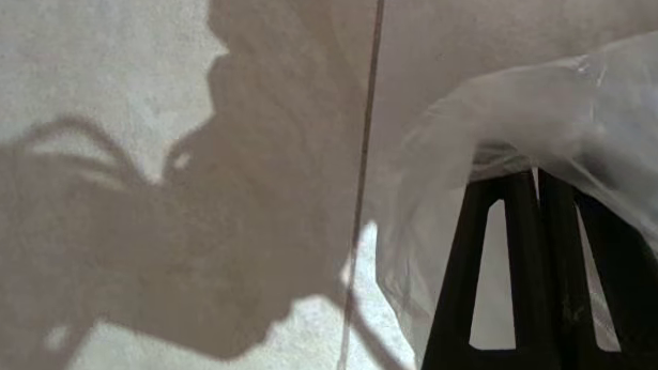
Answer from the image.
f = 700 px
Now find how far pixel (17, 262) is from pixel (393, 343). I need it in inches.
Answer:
7.5
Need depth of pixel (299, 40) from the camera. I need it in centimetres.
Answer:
35.0
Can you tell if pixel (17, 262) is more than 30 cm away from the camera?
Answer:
Yes
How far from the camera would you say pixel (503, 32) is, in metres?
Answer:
0.337
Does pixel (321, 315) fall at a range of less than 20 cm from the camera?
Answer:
No
